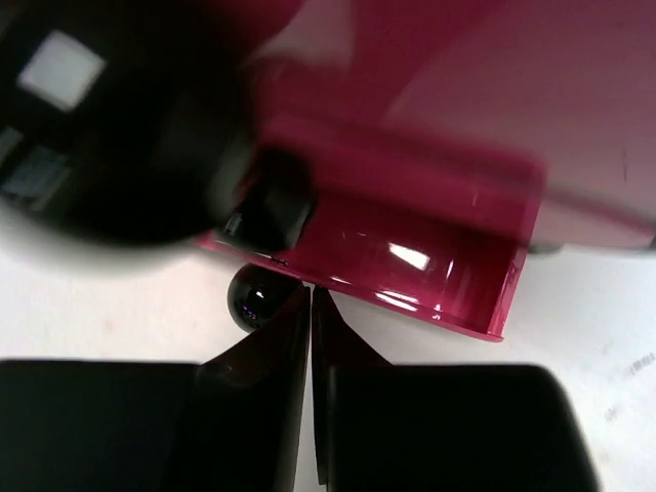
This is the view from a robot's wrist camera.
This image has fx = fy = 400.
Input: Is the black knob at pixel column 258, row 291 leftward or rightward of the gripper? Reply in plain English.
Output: Relative to the gripper, the black knob at pixel column 258, row 291 is on the left.
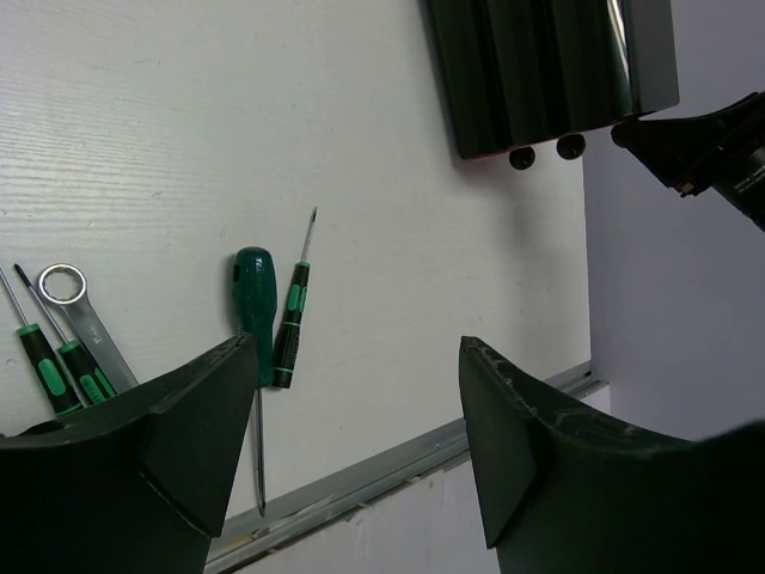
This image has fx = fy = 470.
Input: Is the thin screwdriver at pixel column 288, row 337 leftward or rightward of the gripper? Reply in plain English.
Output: Relative to the gripper, the thin screwdriver at pixel column 288, row 337 is on the left.
